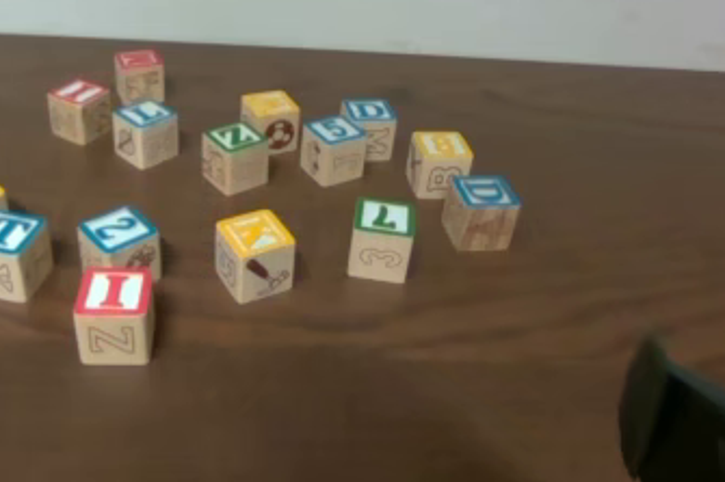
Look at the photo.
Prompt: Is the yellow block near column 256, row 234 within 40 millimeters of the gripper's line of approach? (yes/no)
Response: no

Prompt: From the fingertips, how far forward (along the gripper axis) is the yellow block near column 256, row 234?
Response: 223 millimeters

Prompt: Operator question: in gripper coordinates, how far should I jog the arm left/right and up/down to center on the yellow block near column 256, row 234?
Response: 4 millimeters to the left, then 92 millimeters down

